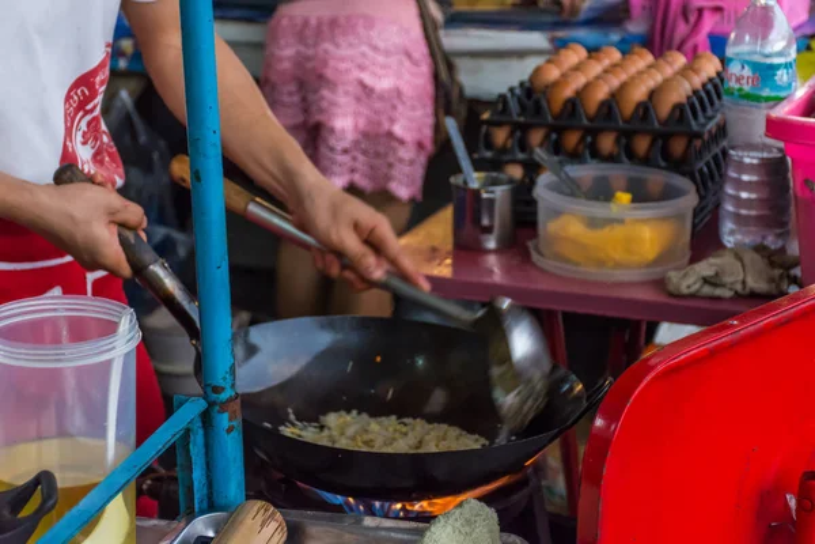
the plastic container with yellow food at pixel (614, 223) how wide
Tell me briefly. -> 0.18 m
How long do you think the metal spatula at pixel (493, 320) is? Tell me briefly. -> 0.42 m, roughly.
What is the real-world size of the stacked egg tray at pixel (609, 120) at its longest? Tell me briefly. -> Best guess, 0.31 m.
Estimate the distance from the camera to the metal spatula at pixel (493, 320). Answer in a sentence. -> The metal spatula at pixel (493, 320) sits about 1.47 m away.
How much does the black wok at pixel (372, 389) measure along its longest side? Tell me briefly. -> Maybe 0.54 m.
